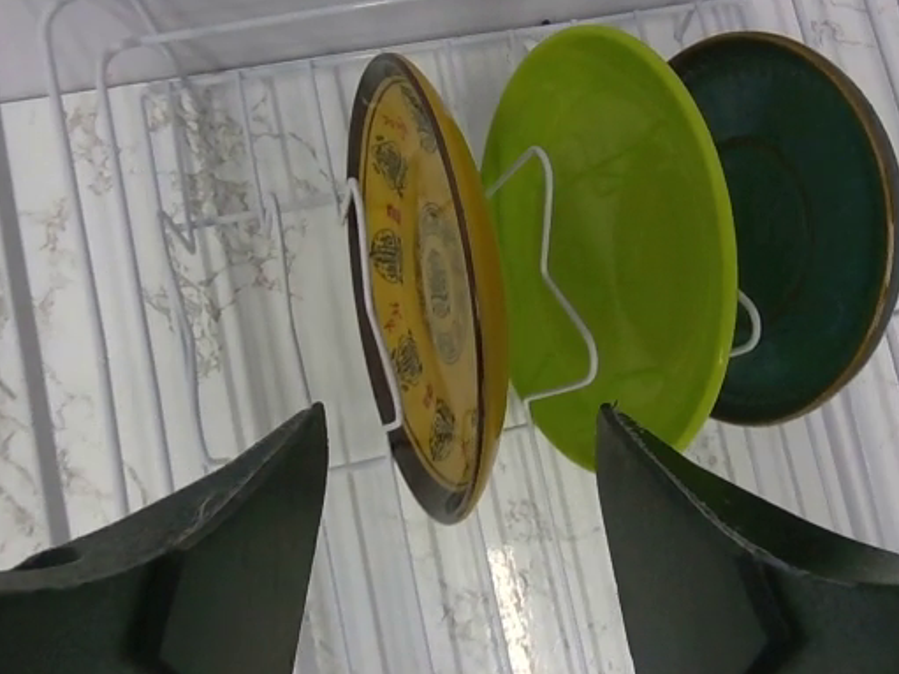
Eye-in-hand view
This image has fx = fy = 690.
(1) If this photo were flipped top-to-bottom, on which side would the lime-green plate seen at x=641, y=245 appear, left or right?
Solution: Right
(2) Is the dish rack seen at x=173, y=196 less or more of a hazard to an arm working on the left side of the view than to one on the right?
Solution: More
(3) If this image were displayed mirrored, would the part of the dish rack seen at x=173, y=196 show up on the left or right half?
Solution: Right
